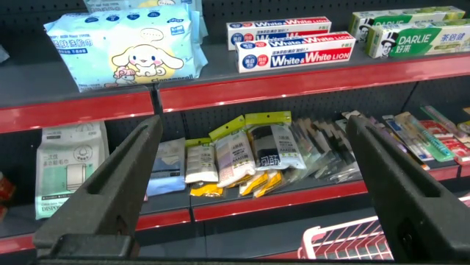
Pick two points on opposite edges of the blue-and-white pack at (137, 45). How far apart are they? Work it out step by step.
True size ≈ 20.1 cm
Edges: (61, 54), (199, 38)
Size in pixels = √((199 − 61)² + (54 − 38)²) = 139 px
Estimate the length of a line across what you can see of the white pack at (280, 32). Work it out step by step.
True size ≈ 20.2 cm
Edges: (228, 36), (329, 29)
Size in pixels = √((329 − 228)² + (36 − 29)²) = 101 px
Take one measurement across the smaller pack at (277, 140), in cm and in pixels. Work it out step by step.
True size ≈ 12.8 cm
Edges: (252, 147), (293, 137)
Size in pixels = √((293 − 252)² + (147 − 137)²) = 42 px
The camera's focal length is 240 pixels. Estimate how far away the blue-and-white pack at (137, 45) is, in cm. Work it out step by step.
Depth = focal length × true size ÷ size in pixels = 240 × 20.1 ÷ 139 = 34.7 cm
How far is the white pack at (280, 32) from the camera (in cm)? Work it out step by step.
Depth = focal length × true size ÷ size in pixels = 240 × 20.2 ÷ 101 = 48.0 cm
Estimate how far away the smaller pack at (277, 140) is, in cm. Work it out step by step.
Depth = focal length × true size ÷ size in pixels = 240 × 12.8 ÷ 42 = 73.1 cm
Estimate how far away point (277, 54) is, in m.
0.405
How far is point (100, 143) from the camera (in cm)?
71.5
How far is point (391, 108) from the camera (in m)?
0.919
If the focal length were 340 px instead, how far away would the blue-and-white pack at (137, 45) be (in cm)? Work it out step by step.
Depth = focal length × true size ÷ size in pixels = 340 × 20.1 ÷ 139 = 49.2 cm
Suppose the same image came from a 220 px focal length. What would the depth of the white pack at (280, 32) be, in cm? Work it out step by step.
Depth = focal length × true size ÷ size in pixels = 220 × 20.2 ÷ 101 = 44.0 cm
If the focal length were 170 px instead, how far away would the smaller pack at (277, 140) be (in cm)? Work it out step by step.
Depth = focal length × true size ÷ size in pixels = 170 × 12.8 ÷ 42 = 51.8 cm
